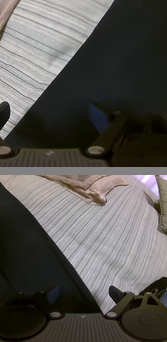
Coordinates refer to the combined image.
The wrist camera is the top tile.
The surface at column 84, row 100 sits 17.7 cm from the camera.
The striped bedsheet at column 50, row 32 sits 18.9 cm from the camera.
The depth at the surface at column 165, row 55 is 17.1 cm.
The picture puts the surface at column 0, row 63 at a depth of 19.3 cm.
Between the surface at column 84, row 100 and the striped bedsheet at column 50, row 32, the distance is 9.4 cm.
